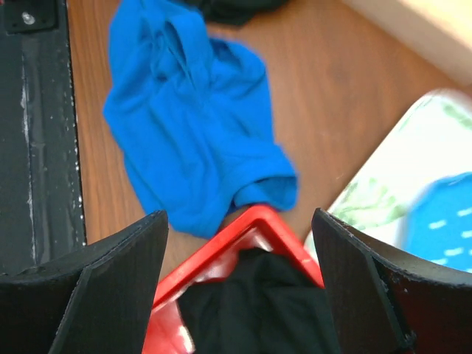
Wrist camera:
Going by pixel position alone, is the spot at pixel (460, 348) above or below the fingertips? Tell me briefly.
The spot at pixel (460, 348) appears below the fingertips in the picture.
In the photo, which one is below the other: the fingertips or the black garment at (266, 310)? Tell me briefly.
In the photo, the black garment at (266, 310) is below the fingertips.
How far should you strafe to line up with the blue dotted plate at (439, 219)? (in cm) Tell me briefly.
It comes to 24.8 cm right.
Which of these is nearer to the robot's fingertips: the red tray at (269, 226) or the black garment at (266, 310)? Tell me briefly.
The red tray is closer.
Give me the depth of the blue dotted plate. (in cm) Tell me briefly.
The camera is 35.7 cm from the blue dotted plate.
